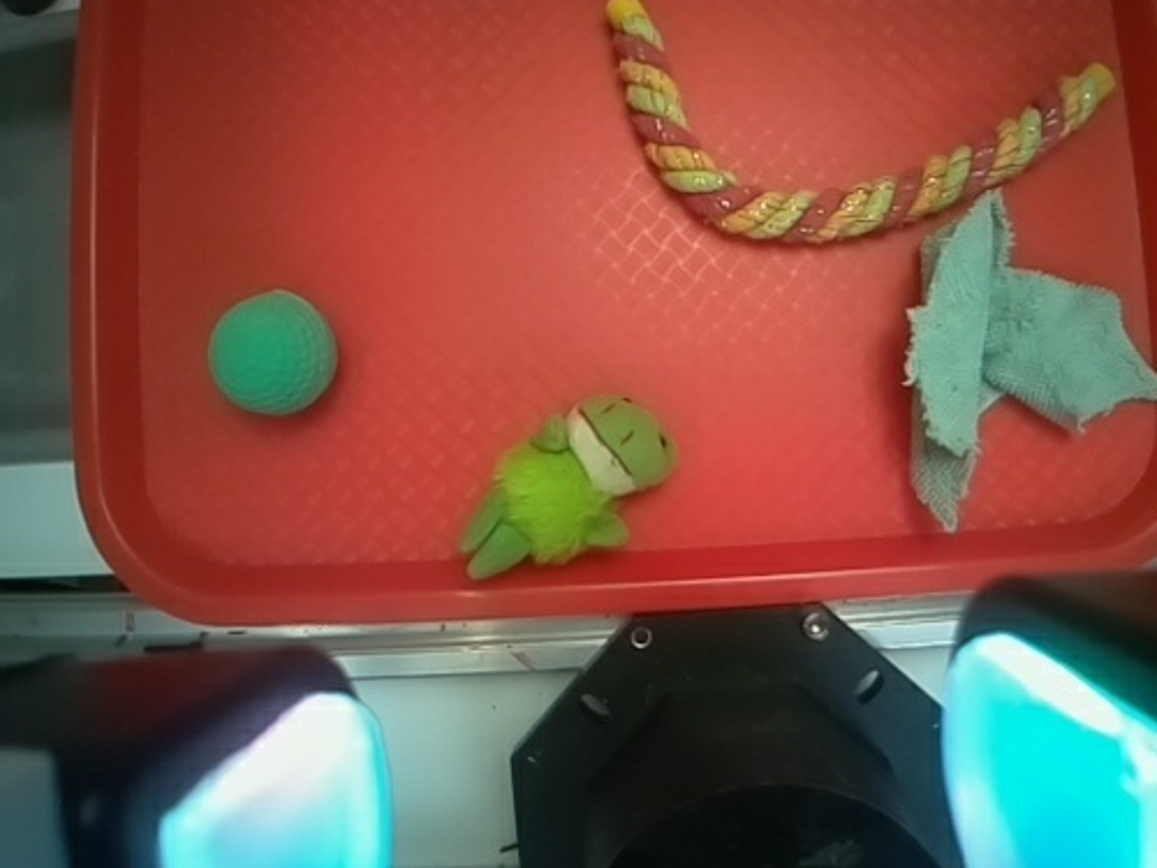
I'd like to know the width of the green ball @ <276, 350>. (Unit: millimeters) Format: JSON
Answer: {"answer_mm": 39}
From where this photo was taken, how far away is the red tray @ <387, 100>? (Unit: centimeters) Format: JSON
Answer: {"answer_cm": 27.3}
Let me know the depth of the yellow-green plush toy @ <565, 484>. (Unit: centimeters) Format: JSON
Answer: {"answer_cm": 23.9}
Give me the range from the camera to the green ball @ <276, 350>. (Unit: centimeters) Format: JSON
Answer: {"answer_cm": 23.9}
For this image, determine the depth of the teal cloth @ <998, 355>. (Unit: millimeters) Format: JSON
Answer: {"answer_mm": 262}
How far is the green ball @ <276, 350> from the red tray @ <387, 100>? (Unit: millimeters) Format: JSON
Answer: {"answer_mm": 101}
